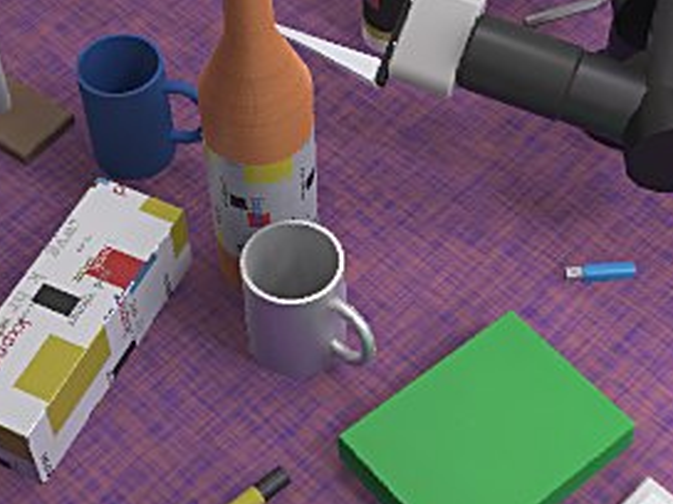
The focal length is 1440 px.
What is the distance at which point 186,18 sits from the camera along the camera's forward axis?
1.237 m

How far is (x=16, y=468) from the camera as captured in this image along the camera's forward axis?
0.973 meters

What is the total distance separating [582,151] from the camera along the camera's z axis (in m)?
1.141

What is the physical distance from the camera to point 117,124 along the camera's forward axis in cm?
107.6

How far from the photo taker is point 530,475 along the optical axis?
3.083 ft

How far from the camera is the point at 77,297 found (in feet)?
3.228

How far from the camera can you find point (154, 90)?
1.066m
